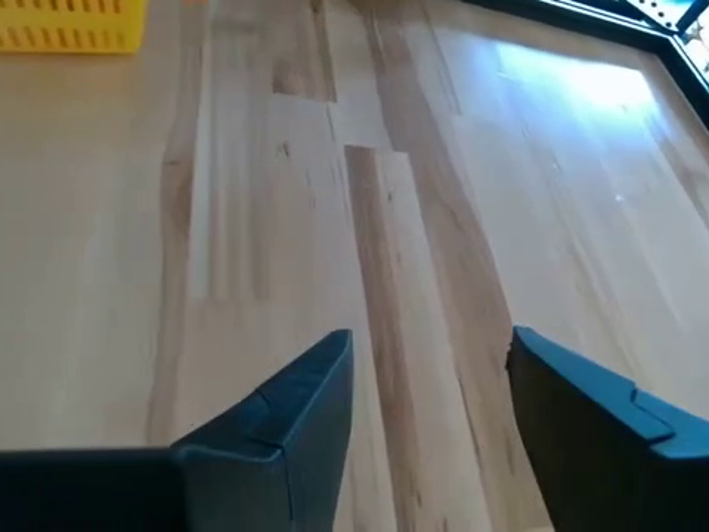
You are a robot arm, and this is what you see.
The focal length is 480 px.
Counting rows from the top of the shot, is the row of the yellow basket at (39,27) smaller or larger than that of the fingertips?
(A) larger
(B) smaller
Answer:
(B) smaller
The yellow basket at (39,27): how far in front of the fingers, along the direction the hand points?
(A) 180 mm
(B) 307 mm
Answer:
(A) 180 mm
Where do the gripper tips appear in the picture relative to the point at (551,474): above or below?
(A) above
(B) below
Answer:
(A) above
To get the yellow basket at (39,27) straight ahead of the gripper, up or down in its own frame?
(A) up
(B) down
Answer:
(A) up
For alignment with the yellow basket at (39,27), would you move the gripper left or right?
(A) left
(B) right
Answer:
(A) left
